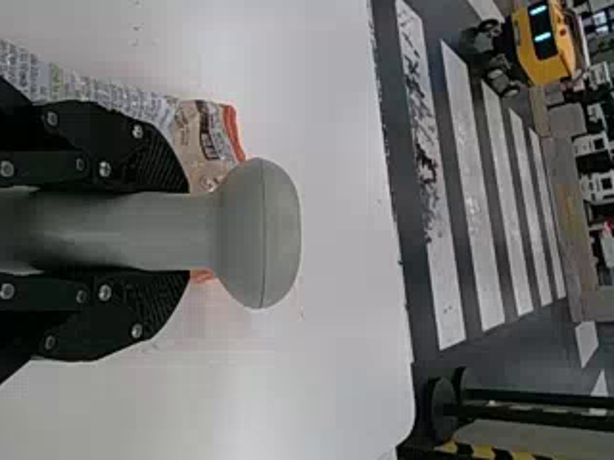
Let me know the depth of the surface at (566, 114). In m, please. Just the number.
5.80

Next, the distance between the surface at (520, 384) and the surface at (68, 83). In m, please. Just the number.
3.90

Measure the surface at (566, 114) to the surface at (471, 303), straight line. In m, please. Just the number.
4.51

The surface at (519, 104) further away than the surface at (474, 123)?
yes

Is the surface at (68, 83) in excess of 0.1 m from the lens?
yes

Checking: how far is the surface at (503, 342) from my camera right now? In m, please. Just the number.
3.20

Along the viewing direction, how far away is the surface at (471, 303)? In m, please. Just the number.
2.82

